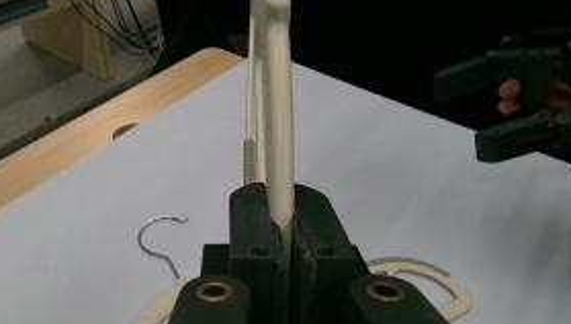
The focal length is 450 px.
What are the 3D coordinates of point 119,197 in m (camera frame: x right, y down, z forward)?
(-0.168, 0.036, 0.433)

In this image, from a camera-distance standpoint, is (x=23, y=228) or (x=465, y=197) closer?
(x=23, y=228)

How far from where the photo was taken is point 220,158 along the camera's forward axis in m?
0.492

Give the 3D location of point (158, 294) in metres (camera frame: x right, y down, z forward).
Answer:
(-0.106, 0.110, 0.353)

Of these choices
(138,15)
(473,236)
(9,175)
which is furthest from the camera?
(138,15)

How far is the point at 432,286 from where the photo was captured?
1.270 ft

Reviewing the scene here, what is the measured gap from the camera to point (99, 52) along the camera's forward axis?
1.660 m

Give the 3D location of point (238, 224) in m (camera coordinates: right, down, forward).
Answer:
(-0.010, 0.012, 0.088)

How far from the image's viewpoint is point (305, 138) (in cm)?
53.2

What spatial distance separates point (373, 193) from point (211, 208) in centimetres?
16.6

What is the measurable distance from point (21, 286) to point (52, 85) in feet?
5.084

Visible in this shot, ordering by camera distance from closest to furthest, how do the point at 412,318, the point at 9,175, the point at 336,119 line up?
the point at 412,318 < the point at 9,175 < the point at 336,119

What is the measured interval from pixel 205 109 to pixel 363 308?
1.687ft

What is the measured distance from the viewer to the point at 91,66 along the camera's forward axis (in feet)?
5.695

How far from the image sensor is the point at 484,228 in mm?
442

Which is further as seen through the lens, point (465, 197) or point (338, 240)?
point (465, 197)

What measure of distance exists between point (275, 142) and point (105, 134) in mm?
505

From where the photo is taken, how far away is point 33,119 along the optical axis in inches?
58.89

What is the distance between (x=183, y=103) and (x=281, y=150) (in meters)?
0.500

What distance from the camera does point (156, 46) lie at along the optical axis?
189.4 cm

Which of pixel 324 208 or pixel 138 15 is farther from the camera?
pixel 138 15

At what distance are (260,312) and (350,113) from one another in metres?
0.514

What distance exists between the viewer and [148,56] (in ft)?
6.129
